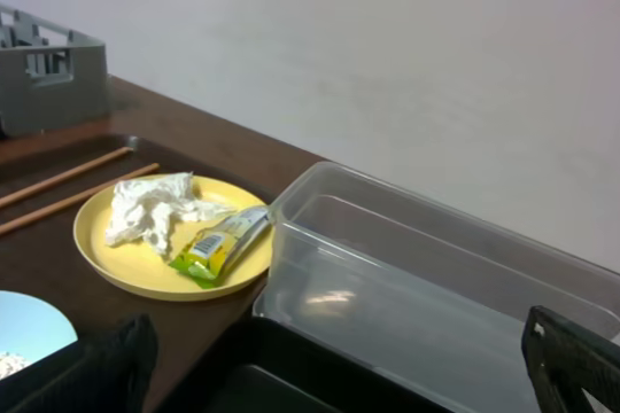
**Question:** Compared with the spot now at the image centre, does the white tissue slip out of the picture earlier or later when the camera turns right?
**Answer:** earlier

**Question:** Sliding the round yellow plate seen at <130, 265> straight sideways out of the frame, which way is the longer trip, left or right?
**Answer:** right

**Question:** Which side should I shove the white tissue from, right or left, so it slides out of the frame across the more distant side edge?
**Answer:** left

